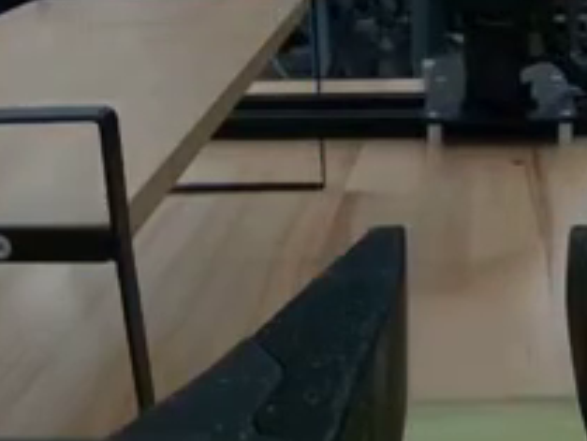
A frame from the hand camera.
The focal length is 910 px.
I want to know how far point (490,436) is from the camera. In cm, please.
39.6
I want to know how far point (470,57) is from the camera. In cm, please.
73.8
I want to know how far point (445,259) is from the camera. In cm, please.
54.9
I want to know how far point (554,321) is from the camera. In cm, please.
47.3
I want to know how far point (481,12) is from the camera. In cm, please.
71.0
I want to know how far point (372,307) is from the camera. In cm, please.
8.3
